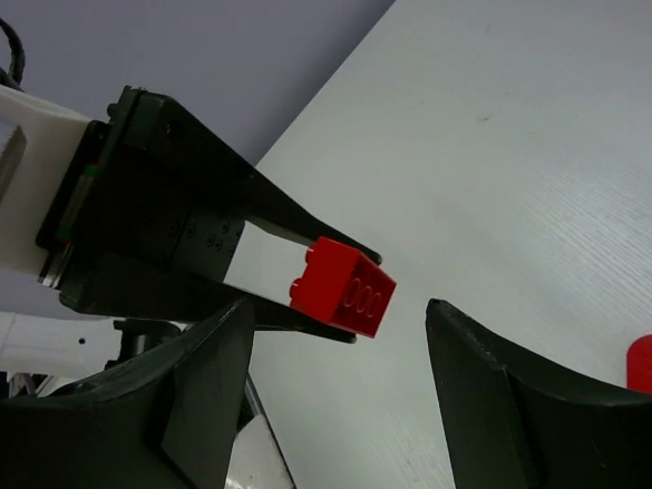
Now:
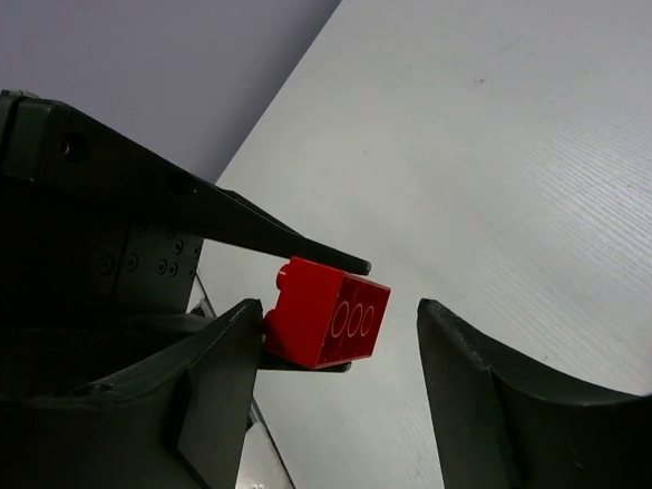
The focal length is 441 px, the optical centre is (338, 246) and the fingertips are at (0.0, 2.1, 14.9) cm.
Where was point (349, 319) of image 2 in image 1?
[359, 295]
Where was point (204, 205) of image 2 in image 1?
[256, 189]
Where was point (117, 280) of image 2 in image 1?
[178, 242]
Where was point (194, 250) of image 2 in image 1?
[236, 232]
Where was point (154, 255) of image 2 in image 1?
[207, 229]
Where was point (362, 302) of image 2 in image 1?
[372, 286]
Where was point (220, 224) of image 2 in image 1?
[265, 205]
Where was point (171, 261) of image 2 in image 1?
[218, 237]
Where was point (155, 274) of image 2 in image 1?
[205, 245]
